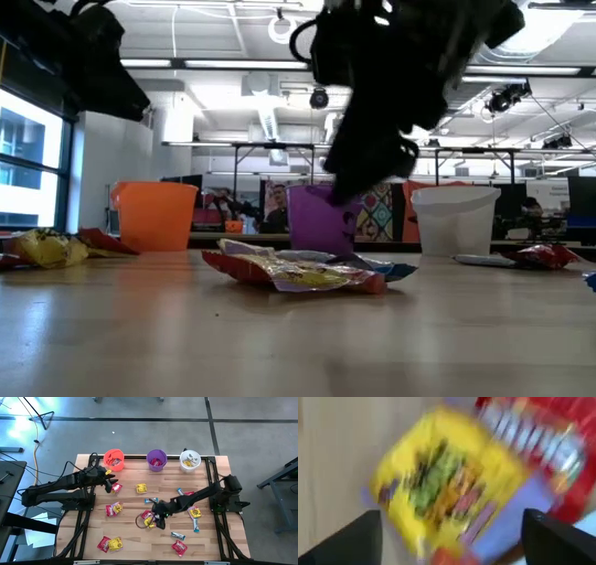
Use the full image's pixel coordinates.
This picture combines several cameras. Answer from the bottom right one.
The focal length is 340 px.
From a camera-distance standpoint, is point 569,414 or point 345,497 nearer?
point 569,414

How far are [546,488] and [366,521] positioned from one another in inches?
3.77

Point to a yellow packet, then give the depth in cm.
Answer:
(443,487), 16.6 cm

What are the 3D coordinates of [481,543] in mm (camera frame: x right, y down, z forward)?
(16, 29, 159)

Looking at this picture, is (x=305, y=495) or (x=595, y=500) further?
(x=305, y=495)

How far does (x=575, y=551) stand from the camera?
0.078 metres

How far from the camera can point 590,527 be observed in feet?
0.487

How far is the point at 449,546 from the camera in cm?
16.3

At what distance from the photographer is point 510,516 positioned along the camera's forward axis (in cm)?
15.8

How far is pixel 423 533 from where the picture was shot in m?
0.168

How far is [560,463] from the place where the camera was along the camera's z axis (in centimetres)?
16.2

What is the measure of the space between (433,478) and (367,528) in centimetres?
8.3

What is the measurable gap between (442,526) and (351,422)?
0.091 m

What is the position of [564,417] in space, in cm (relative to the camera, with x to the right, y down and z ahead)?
(5.6, -3.1, 16.4)

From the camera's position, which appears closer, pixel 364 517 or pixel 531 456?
pixel 364 517

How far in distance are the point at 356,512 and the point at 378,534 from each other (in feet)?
0.343

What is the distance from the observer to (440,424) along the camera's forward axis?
0.167 meters

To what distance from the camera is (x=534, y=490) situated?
15.8 centimetres
